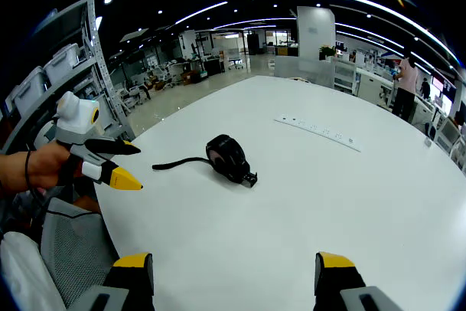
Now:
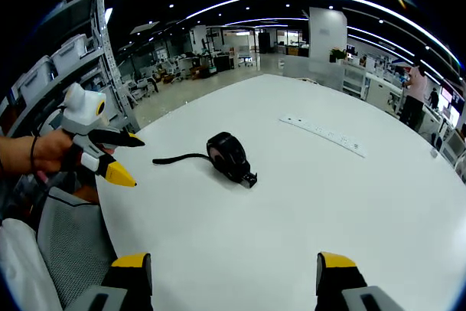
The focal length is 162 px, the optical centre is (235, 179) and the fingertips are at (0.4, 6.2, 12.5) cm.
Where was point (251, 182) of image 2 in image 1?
[252, 182]
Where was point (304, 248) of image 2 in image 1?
[304, 247]
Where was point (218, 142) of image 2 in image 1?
[217, 144]
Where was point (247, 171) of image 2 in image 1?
[247, 171]
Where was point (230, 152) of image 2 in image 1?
[230, 153]
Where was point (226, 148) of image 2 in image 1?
[226, 150]
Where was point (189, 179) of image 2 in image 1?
[189, 183]
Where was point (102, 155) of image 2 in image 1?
[103, 162]
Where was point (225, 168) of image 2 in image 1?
[225, 170]
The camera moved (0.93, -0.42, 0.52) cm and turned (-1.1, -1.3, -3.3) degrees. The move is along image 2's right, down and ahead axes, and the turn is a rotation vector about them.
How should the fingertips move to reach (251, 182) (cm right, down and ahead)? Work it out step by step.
In image 1: (252, 182)
Lens distortion: small
Corrected for the turn = (252, 182) rotated by (1.1, 1.3, 3.3) degrees = (256, 180)
Shift in x = 256 - 251 = 5 px, too small to triangulate
Estimated depth ~ 31.3 cm
Right of the camera = (x - centre x) * depth / focal length = (251 - 235) * 31.3 / 162 = 3.1 cm
Down from the camera = (y - centre y) * depth / focal length = (182 - 179) * 31.3 / 162 = 0.6 cm
From the fingertips = (right, down, depth) - fingertips = (3.1, 0.6, 31.3) - (0.4, 6.2, 12.5) = (2.7, -5.6, 18.8) cm
Between the fingers? no
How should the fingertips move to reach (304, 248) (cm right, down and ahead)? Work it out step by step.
In image 1: (304, 247)
Lens distortion: too large to triangulate
Estimated depth ~ 22.7 cm
Right of the camera ~ 11.1 cm
Down from the camera ~ 11.1 cm
From the fingertips = (right, down, depth) - fingertips = (11.1, 11.1, 22.7) - (0.4, 6.2, 12.5) = (10.7, 4.9, 10.2) cm
Between the fingers? no
